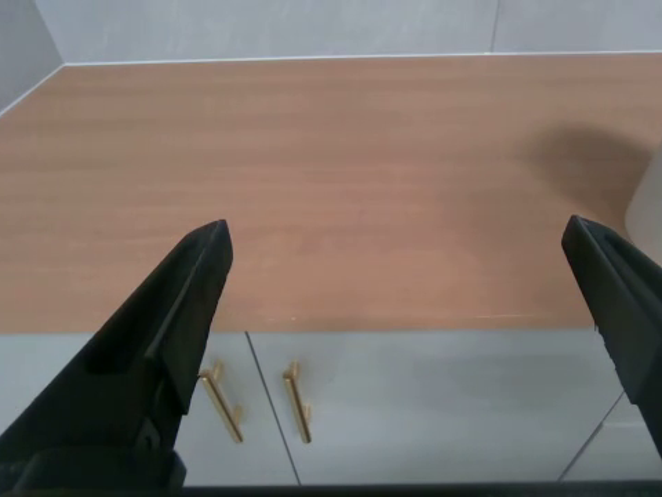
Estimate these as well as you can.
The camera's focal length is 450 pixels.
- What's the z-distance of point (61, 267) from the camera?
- 468 mm
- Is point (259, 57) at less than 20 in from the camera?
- no
